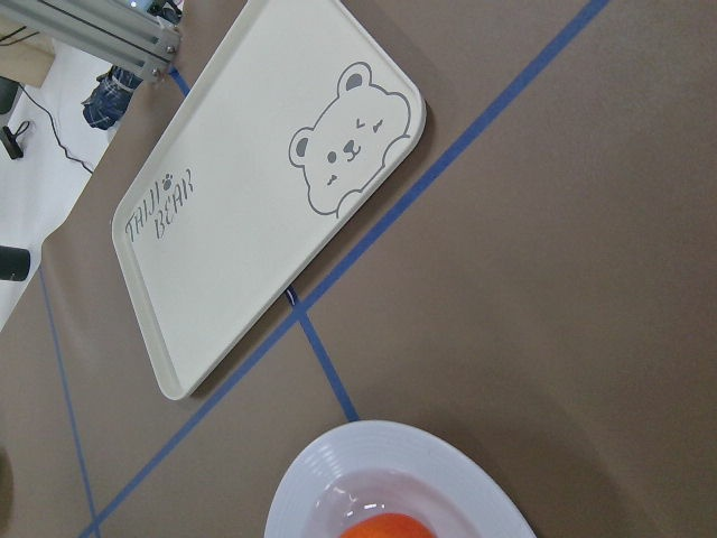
Question: What's the depth of the point at <409, 389> in this frame?
Answer: 35.5 cm.

Question: Find the depth of the point at <549, 47>.
Answer: 32.3 cm.

Question: Camera distance of the point at <369, 457>?
Answer: 33.1 cm.

